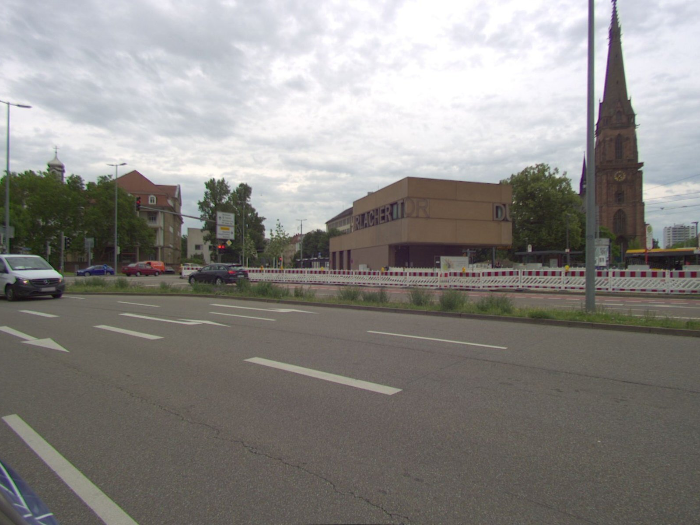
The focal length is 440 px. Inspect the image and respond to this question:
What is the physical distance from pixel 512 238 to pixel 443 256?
220 inches

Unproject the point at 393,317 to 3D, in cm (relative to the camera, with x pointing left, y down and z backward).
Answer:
(-117, 142, -1161)

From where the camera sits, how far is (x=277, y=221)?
43740 mm

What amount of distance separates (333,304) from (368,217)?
2640 cm

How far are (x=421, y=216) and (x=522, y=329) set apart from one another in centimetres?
2330

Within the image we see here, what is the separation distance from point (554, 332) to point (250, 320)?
281 inches

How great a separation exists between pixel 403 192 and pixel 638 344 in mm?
25761

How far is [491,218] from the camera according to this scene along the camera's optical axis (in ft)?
110

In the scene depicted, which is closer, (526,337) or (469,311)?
(526,337)

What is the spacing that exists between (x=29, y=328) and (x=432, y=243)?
25845 millimetres

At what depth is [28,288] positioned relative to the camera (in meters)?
18.1

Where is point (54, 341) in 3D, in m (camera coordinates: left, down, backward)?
(5.86, 1.51, -8.73)

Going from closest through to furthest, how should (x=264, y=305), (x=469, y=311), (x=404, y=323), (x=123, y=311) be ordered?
(x=404, y=323) < (x=469, y=311) < (x=123, y=311) < (x=264, y=305)

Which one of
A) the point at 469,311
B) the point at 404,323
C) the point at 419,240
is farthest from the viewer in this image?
the point at 419,240

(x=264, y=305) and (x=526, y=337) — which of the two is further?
(x=264, y=305)

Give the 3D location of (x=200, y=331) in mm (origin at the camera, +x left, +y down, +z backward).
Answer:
(3302, 1482, -9703)

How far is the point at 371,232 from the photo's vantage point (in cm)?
3849

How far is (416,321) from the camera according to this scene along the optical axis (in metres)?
10.8

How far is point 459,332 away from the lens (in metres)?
8.95

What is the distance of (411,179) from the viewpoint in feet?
104

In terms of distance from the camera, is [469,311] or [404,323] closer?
[404,323]

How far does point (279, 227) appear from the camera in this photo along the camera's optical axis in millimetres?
43785

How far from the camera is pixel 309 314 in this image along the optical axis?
12.4m
